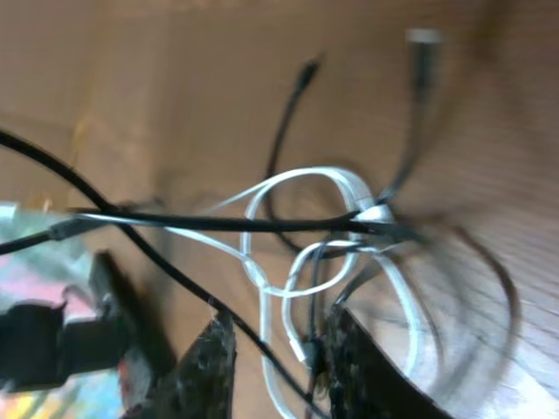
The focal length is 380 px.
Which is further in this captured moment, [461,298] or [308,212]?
[308,212]

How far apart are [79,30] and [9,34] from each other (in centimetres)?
12.3

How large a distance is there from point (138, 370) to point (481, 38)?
1.442 feet

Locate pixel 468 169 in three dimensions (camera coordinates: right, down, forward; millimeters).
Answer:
(96, -20, 193)

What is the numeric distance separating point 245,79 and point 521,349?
0.977 feet

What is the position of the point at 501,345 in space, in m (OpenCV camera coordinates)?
(0.102, 0.062, 0.175)

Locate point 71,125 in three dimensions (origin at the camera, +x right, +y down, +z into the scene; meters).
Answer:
(-0.460, -0.187, 0.821)

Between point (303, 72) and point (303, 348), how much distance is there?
0.207 metres

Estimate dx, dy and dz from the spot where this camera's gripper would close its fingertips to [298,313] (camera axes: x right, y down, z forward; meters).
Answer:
(0.016, 0.041, 0.179)

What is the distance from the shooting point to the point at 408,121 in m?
0.221

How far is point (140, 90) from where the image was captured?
1.893 ft

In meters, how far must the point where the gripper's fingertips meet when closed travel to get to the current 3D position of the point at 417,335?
0.139

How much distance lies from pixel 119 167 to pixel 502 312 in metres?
0.587

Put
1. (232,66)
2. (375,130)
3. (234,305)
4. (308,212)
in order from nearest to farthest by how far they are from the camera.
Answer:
(375,130), (308,212), (234,305), (232,66)

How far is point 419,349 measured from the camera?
0.668 ft

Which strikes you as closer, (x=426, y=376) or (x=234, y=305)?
(x=426, y=376)

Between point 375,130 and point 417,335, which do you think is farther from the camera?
point 375,130

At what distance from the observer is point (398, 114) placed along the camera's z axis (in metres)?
0.227

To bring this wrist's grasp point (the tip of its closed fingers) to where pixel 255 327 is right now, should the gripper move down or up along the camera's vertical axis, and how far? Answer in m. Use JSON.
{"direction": "down", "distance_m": 0.063}

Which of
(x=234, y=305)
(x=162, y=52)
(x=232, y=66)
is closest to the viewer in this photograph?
(x=234, y=305)

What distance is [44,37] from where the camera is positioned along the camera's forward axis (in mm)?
725

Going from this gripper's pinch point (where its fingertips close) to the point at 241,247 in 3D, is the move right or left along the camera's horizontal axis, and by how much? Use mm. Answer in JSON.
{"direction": "left", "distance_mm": 31}

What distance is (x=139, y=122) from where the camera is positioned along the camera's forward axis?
0.564m

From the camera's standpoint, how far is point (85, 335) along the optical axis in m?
0.424

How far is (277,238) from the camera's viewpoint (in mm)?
300

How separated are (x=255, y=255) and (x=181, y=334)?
0.157m

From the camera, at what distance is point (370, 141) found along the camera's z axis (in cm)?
24.0
